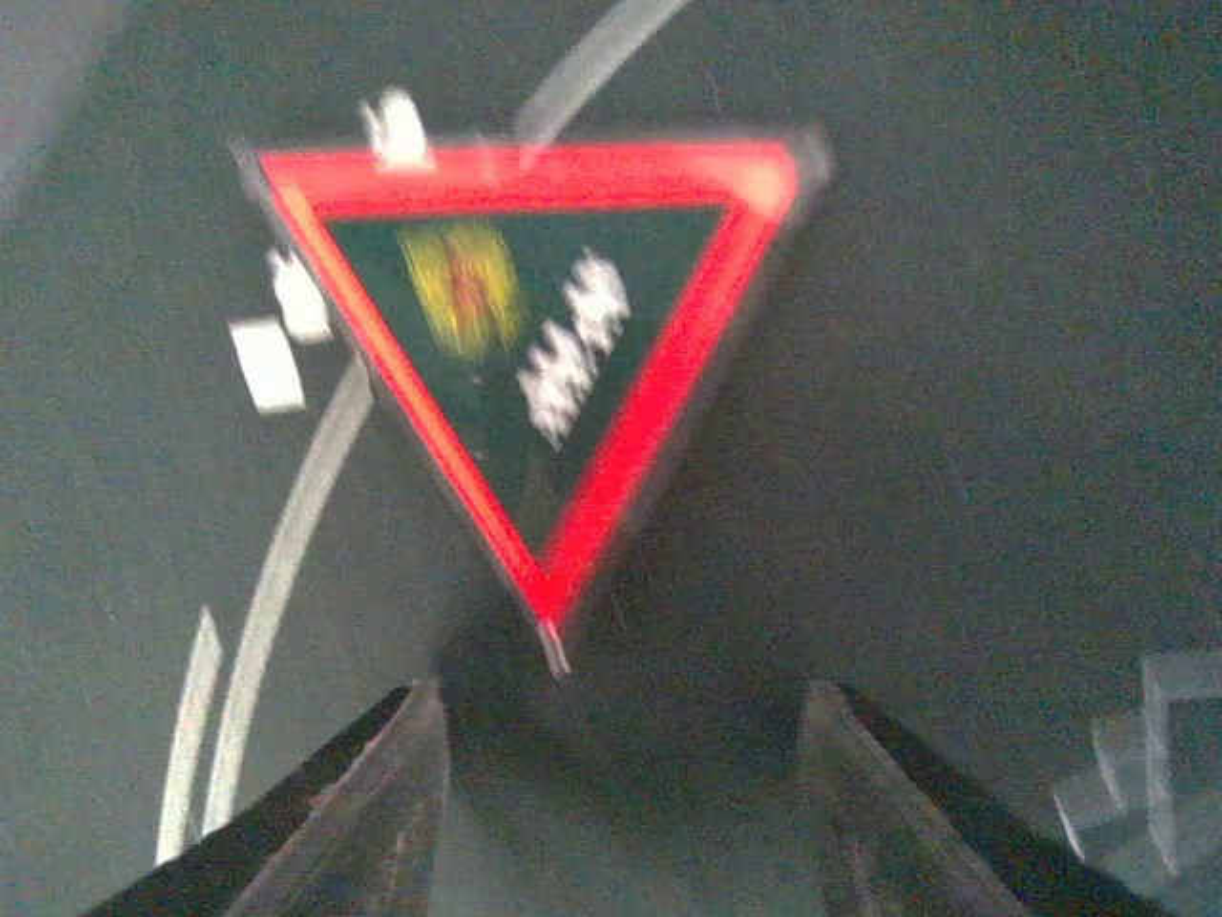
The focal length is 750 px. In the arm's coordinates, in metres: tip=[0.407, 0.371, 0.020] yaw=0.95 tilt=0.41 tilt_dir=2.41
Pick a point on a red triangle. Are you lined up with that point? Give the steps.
Red triangle: at (760, 180)
Spot straight below the gripper: (624, 714)
Offset right in the image ≈ 0.017 m
Offset up in the image ≈ 0.066 m
Image right, in the arm's axes = (cos(yaw), sin(yaw)) = (cos(0.95), sin(0.95)) = (0.582, 0.813)
Image up, in the arm's axes = (-sin(yaw), cos(yaw)) = (-0.813, 0.582)
Move = offset right · image right + offset up · image up = 0.017 · (0.582, 0.813) + 0.066 · (-0.813, 0.582) = (-0.044, 0.052) m
New position = tip + move = (0.407, 0.371) + (-0.044, 0.052) = (0.363, 0.423) m
Length of the move = √((-0.044)² + 0.052²) = 0.068 m
Lined up (within 0.02 m)? 0.068 ≥ 0.02, so no
